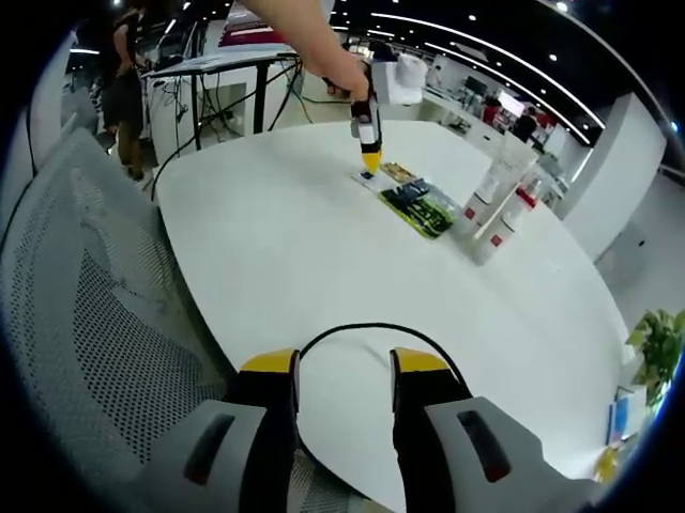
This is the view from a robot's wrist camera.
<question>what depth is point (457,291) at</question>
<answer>That's 27.8 cm.</answer>
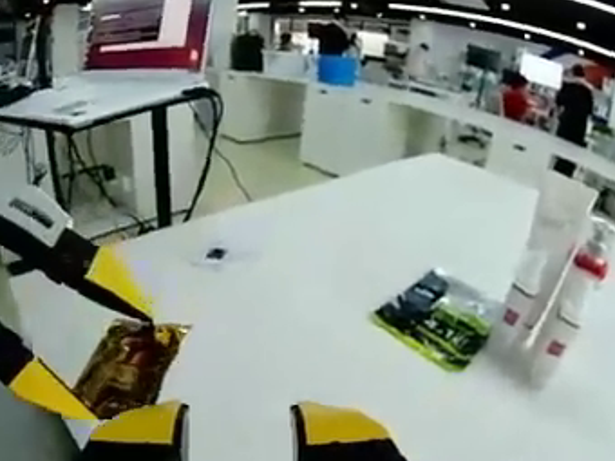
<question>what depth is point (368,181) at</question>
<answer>That's 78.7 cm.</answer>
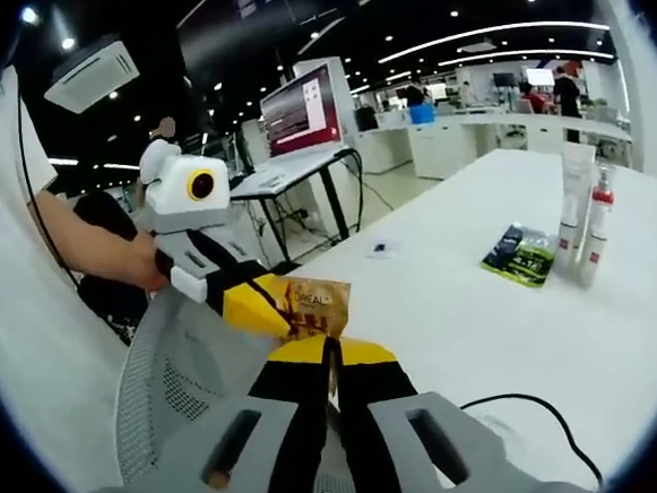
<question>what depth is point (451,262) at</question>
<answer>That's 37.6 cm.</answer>
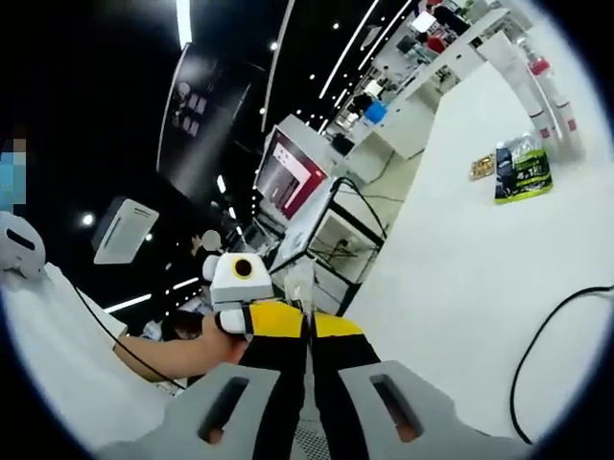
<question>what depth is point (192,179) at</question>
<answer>That's 72.1 cm.</answer>
